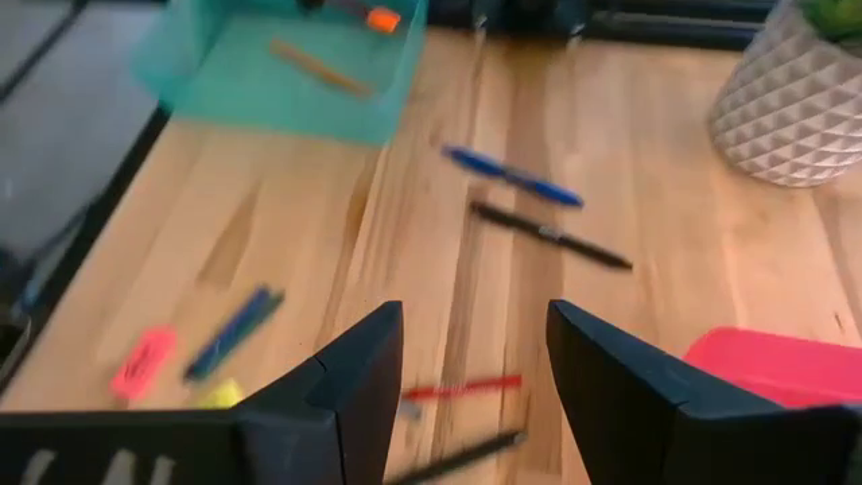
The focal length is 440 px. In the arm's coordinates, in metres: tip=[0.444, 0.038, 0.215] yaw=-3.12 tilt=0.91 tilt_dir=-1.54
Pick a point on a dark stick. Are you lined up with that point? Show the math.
Dark stick: pixel (451, 462)
Spot straight below the gripper: (458, 440)
Gap right in the image ~ -0.005 m
Gap up in the image ~ -0.015 m
Image right, in the arm's axes = (cos(yaw), sin(yaw)) = (cos(-3.12), sin(-3.12)) = (-1.000, -0.022)
Image up, in the arm's axes = (-sin(yaw), cos(yaw)) = (0.022, -1.000)
Move = gap right * image right + gap up * image up = -0.005 * (-1.000, -0.022) + (-0.015) * (0.022, -1.000) = (0.005, 0.015) m
New position = tip + move = (0.444, 0.038) + (0.005, 0.015) = (0.449, 0.053) m
Distance to move = sqrt(0.005**2 + 0.015**2) = 0.016 m
Lined up (within 0.02 m)? 0.016 < 0.02, so yes
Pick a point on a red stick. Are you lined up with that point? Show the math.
Red stick: pixel (465, 388)
Spot straight below the gripper: (458, 440)
Gap right in the image ~ 0.005 m
Gap up in the image ~ 0.034 m
Image right, in the arm's axes = (cos(yaw), sin(yaw)) = (cos(-3.12), sin(-3.12)) = (-1.000, -0.022)
Image up, in the arm's axes = (-sin(yaw), cos(yaw)) = (0.022, -1.000)
Move = gap right * image right + gap up * image up = 0.005 * (-1.000, -0.022) + 0.034 * (0.022, -1.000) = (-0.004, -0.034) m
New position = tip + move = (0.444, 0.038) + (-0.004, -0.034) = (0.440, 0.004) m
Distance to move = sqrt((-0.004)**2 + (-0.034)**2) = 0.034 m
Lined up (within 0.02 m)? 0.034 >= 0.02, so no
